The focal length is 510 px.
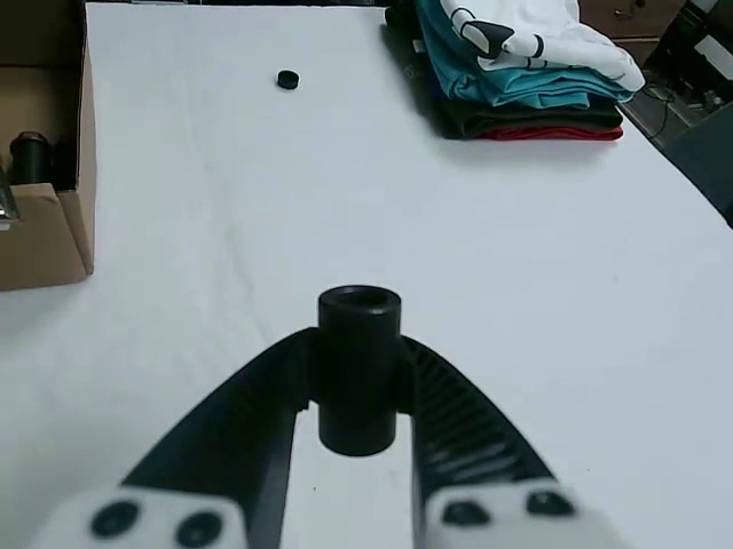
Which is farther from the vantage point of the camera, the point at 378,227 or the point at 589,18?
the point at 589,18

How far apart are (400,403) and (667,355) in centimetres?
25.5

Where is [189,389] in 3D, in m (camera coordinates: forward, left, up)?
(0.241, 0.087, -0.054)

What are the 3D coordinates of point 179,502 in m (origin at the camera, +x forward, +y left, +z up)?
(0.077, 0.029, -0.034)

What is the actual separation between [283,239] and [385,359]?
0.646ft

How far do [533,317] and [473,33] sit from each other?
0.684 feet

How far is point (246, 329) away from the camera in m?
0.266

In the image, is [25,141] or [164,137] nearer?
[25,141]

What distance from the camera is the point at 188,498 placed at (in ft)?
0.255

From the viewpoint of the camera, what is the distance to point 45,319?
0.811 feet

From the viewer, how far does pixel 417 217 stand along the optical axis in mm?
345

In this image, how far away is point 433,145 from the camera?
0.396 meters

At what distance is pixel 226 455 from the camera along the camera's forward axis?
8.9 centimetres

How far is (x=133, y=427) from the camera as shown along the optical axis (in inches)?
8.91

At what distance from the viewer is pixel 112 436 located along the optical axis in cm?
22.2

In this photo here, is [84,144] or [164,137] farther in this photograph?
[164,137]

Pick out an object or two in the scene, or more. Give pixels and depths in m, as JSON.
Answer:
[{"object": "sleeve", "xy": [357, 344], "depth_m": 0.121}]

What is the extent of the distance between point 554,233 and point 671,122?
204.2 centimetres
